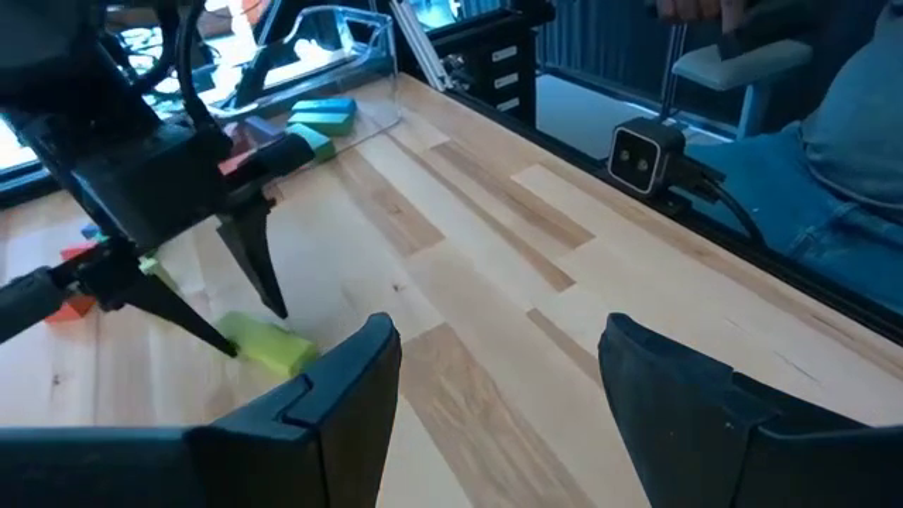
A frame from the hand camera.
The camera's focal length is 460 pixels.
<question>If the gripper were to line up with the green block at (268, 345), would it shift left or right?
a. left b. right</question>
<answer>a.</answer>
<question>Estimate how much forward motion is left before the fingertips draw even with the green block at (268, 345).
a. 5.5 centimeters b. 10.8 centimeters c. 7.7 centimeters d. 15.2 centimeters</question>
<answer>d.</answer>
